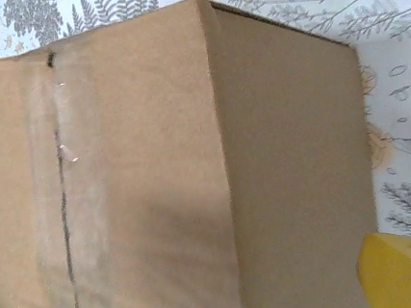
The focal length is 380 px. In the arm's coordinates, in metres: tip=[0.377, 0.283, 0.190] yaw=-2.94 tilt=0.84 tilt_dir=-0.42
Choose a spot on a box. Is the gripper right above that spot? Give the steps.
Box: pixel (174, 189)
Going straight down, the gripper lands at: (194, 244)
Offset right in the picture ≈ -0.006 m
Offset up in the picture ≈ 0.015 m
Picture right, in the arm's axes = (cos(yaw), sin(yaw)) = (cos(-2.94), sin(-2.94)) = (-0.980, -0.200)
Picture up, in the arm's axes = (-sin(yaw), cos(yaw)) = (0.200, -0.980)
Move = offset right × picture right + offset up × picture up = -0.006 × (-0.980, -0.200) + 0.015 × (0.200, -0.980) = (0.009, -0.013) m
Goal = tip + move = (0.377, 0.283) + (0.009, -0.013) = (0.386, 0.270) m
Distance to move = √(0.009² + (-0.013)²) = 0.016 m
Lined up (within 0.02 m)? 0.016 < 0.02, so yes
